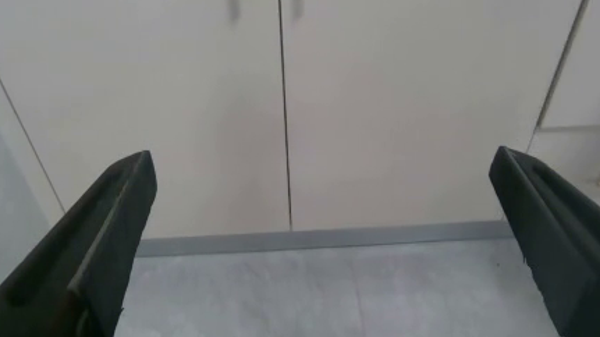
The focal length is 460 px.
### distance pixel x=323, y=308 and the cabinet doors at x=265, y=82
around 0.464 m

### Is the distance from the camera to the cabinet doors at x=265, y=82 greater than the distance to pixel x=323, y=308? Reply YES or NO.
NO

### How much farther than pixel x=382, y=142 is pixel x=458, y=241 from the camera?
around 0.242 m

### How much distance separates the camera from pixel x=489, y=266?
around 0.950 m

### How far is pixel x=262, y=4 from where the picture was taken?
around 0.598 m

### Could you estimate how far pixel x=437, y=316 is from the camera?
around 0.866 m

